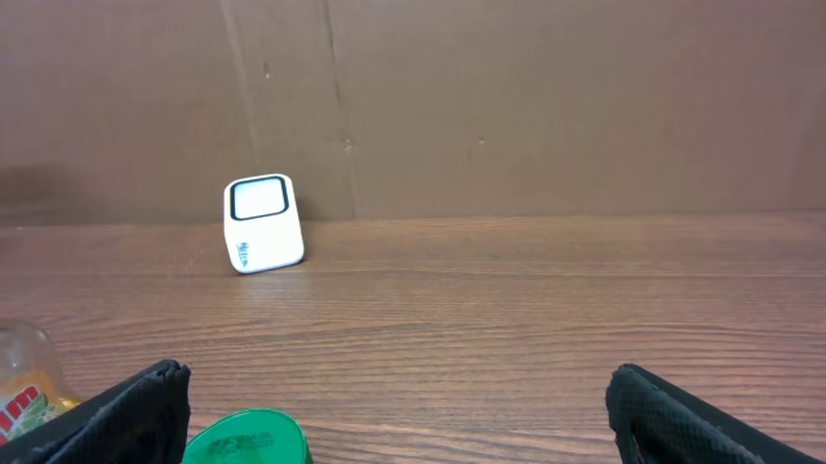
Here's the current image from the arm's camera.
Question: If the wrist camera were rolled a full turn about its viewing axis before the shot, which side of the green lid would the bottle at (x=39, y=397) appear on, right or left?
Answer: left

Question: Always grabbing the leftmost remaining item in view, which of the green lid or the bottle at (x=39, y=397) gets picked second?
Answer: the green lid

